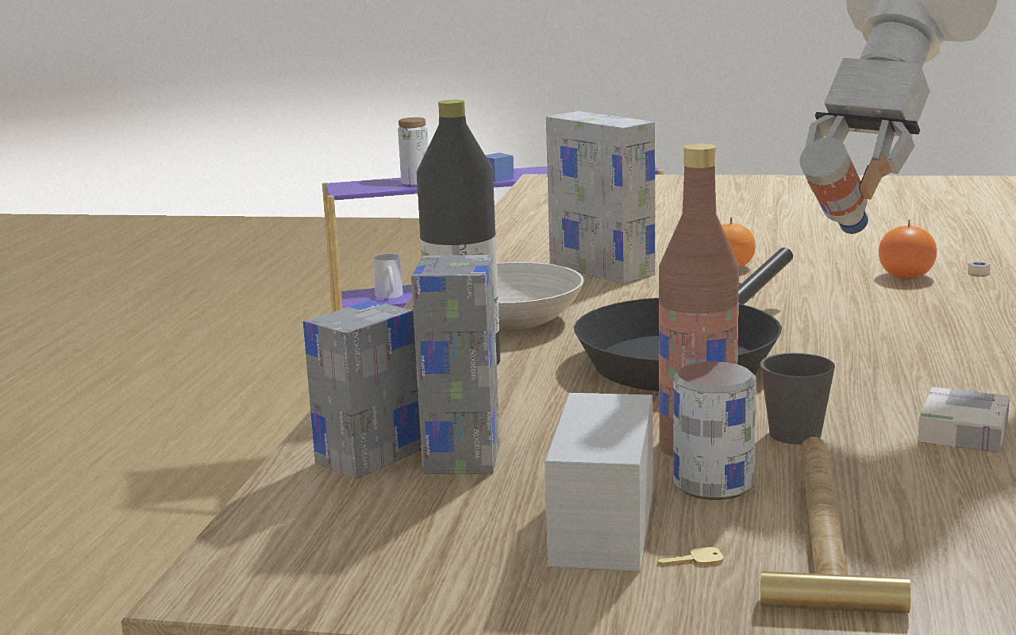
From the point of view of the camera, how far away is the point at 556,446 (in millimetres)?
1100

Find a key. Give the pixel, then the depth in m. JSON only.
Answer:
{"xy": [698, 557], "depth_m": 1.101}

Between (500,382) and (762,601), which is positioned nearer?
(762,601)

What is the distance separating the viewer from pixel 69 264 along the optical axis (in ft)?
18.718

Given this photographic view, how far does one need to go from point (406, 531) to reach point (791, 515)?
0.340 metres

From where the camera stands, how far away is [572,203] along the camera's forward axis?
76.18 inches

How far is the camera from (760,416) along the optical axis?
1.400 meters

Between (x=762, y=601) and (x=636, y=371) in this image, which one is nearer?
(x=762, y=601)

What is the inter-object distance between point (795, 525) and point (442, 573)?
0.311 m

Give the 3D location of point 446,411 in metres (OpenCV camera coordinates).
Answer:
(-0.058, 0.089, 1.267)

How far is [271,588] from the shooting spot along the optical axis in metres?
1.084

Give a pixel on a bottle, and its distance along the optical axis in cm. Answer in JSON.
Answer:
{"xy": [835, 183], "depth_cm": 131.3}

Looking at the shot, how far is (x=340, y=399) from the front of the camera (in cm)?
126.8

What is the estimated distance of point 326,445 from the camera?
4.274ft

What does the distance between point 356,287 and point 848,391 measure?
3873 millimetres

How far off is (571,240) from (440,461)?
28.91 inches

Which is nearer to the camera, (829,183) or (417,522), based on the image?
(417,522)

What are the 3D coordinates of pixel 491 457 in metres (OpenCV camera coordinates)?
(-0.016, 0.134, 1.278)

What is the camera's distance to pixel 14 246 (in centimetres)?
605.5
